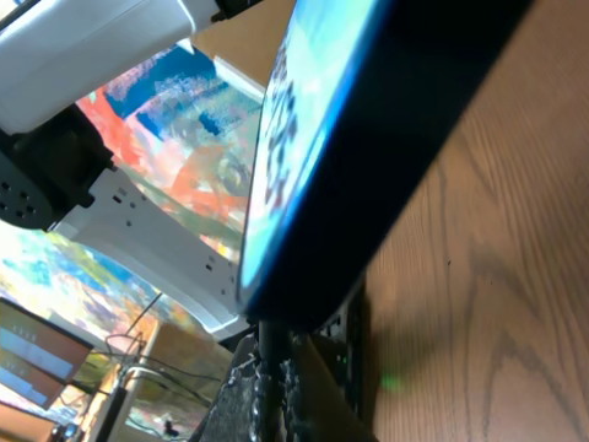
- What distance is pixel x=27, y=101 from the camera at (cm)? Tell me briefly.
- About 23.9 centimeters from the camera.
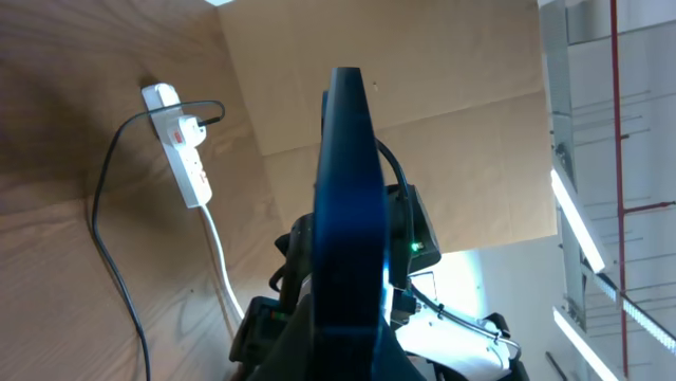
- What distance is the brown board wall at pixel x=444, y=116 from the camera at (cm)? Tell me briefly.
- About 89.4 centimeters from the camera.
